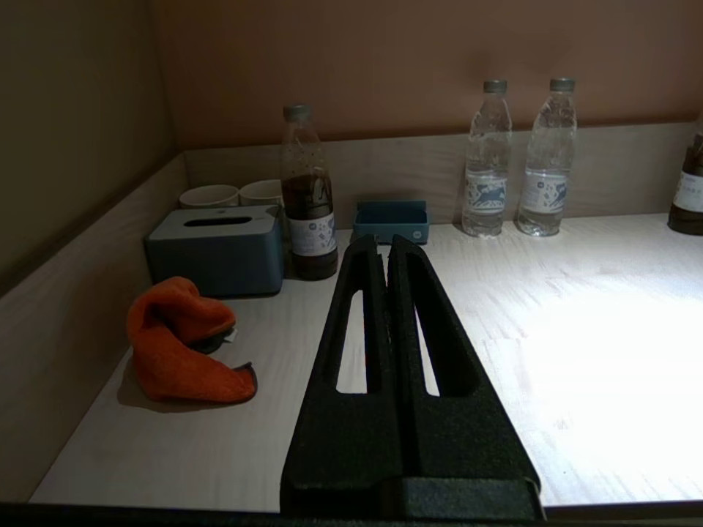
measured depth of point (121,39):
58 centimeters
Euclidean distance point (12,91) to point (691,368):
66 centimeters
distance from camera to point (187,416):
44 centimeters
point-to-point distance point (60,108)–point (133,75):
18 centimeters
